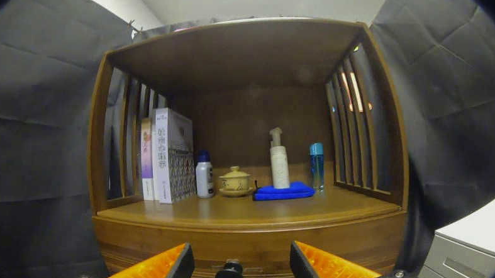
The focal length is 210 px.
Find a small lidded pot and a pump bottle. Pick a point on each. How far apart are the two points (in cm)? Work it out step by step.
Small lidded pot: at (234, 181), depth: about 49.4 cm
Pump bottle: at (278, 160), depth: about 52.3 cm
Gap across the image: about 12.7 cm
Depth gap = 52.3 - 49.4 = 2.9 cm
Total distance = sqrt(gap across the image^2 + depth gap^2) = sqrt(12.7^2 + 2.9^2) = 13.0 cm
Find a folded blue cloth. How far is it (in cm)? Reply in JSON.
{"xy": [284, 192], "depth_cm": 44.1}
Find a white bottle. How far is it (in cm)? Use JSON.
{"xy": [204, 175], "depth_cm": 49.8}
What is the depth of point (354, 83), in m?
0.379
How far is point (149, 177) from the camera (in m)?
0.471
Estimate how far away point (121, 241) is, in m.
0.290
